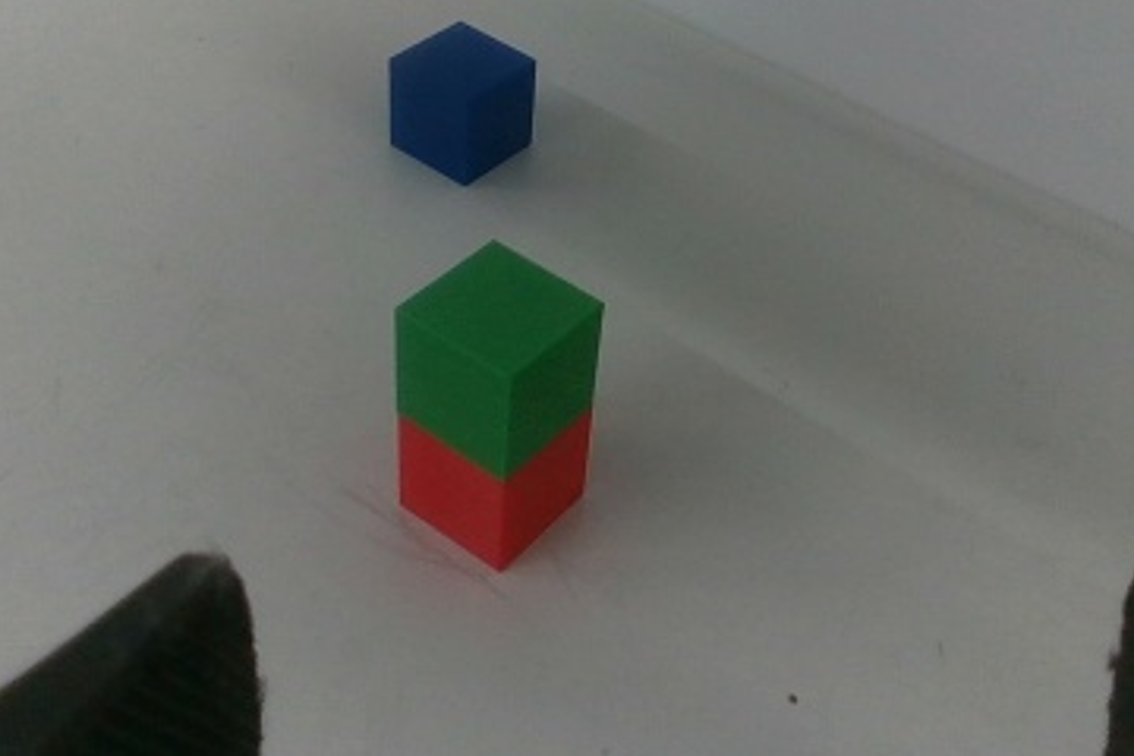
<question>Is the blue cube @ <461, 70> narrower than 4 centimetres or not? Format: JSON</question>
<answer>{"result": false}</answer>
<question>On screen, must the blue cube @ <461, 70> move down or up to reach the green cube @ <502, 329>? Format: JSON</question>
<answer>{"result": "down"}</answer>
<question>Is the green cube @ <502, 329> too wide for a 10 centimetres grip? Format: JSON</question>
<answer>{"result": false}</answer>
